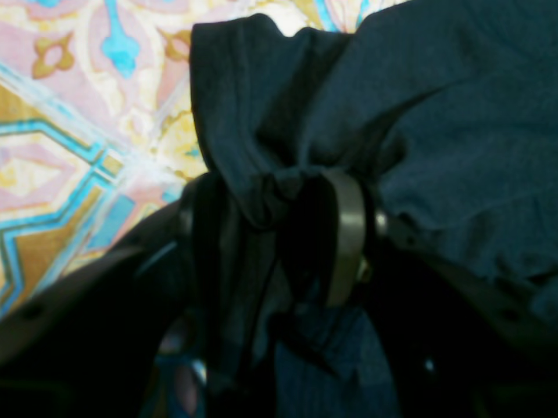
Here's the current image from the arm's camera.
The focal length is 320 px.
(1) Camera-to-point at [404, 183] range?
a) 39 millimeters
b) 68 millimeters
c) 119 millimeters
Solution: c
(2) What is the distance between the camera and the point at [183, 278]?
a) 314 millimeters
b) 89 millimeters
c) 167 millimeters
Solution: b
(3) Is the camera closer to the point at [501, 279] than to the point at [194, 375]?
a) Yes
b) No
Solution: b
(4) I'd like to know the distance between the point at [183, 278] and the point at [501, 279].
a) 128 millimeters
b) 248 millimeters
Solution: a
